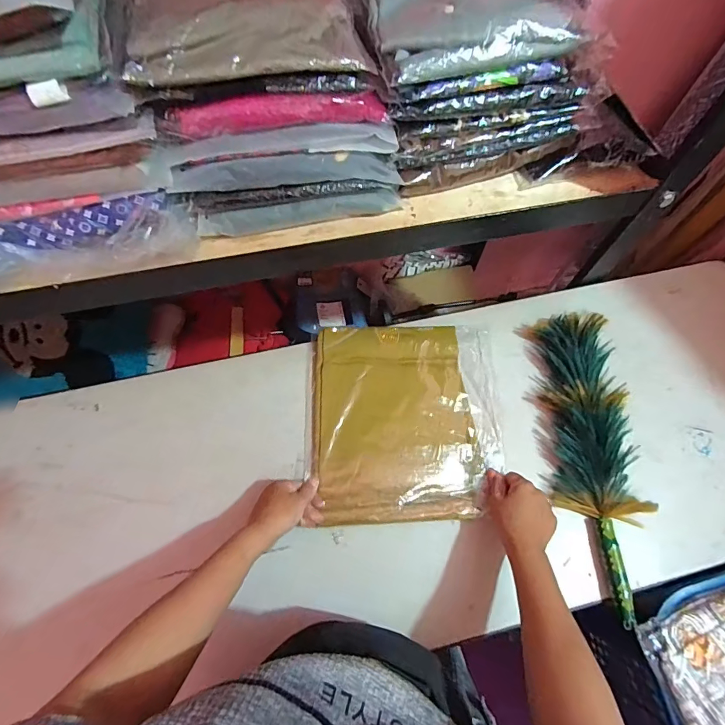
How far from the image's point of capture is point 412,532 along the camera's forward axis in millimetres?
581

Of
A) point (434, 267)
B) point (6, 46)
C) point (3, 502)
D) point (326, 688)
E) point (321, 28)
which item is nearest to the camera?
point (326, 688)

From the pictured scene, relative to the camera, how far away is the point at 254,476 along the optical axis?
58.5 cm

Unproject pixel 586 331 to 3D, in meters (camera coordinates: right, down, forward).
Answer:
(0.338, -0.046, 0.616)

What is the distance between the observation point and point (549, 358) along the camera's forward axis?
63.4cm

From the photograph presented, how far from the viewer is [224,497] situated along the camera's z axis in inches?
22.49

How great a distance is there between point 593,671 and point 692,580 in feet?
0.858

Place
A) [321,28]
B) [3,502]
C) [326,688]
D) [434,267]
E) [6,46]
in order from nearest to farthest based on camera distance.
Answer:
1. [326,688]
2. [6,46]
3. [321,28]
4. [3,502]
5. [434,267]

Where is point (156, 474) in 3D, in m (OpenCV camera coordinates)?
(-0.290, 0.157, 0.572)

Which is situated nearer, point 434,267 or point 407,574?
point 407,574

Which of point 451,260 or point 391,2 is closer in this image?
point 391,2

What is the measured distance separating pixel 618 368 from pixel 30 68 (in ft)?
2.647

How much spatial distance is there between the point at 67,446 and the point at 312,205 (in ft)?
1.596

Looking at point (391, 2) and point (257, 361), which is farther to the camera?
point (257, 361)

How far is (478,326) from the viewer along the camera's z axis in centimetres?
66.9

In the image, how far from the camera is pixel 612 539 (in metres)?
0.533

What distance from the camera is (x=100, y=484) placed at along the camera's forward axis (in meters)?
0.564

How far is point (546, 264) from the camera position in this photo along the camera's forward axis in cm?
142.7

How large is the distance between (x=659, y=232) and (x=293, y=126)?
0.880 metres

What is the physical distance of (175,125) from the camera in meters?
0.432

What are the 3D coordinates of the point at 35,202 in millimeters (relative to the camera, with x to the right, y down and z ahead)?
(-380, -186, 473)

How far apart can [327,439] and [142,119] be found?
17.11 inches

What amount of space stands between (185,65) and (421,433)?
0.503 metres
